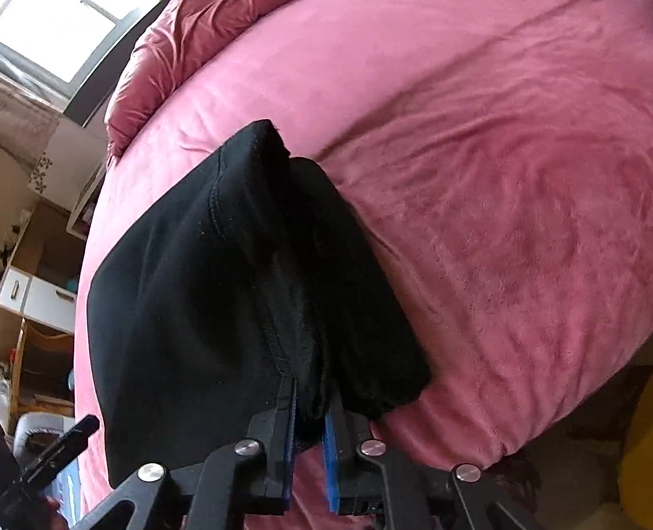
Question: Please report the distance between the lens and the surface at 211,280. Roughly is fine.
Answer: 7 in

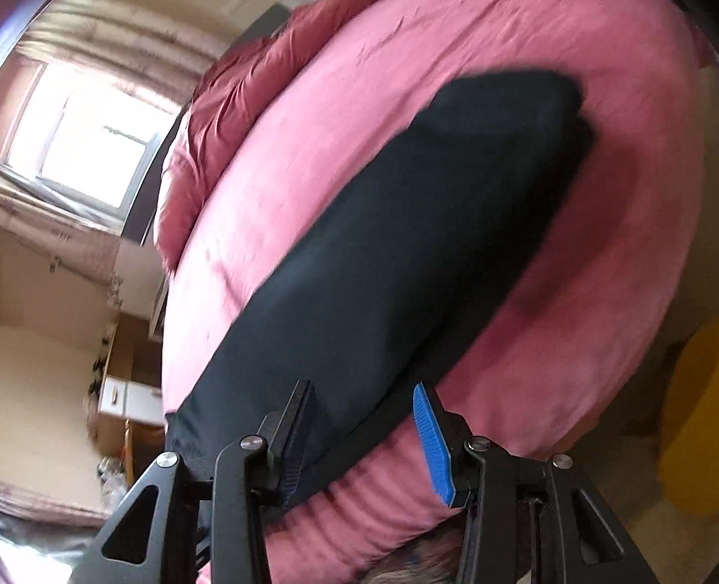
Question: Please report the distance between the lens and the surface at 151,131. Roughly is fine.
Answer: 55 in

